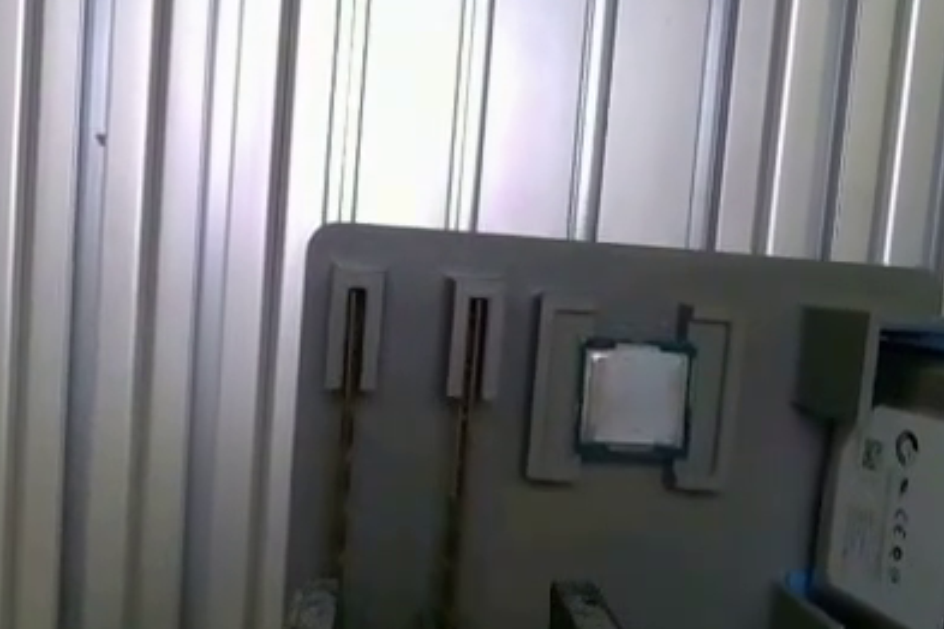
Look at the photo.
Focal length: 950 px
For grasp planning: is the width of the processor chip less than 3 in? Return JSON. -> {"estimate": true}
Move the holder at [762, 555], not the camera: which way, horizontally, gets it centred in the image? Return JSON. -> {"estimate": "left"}
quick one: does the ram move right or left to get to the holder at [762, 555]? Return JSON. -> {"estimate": "right"}
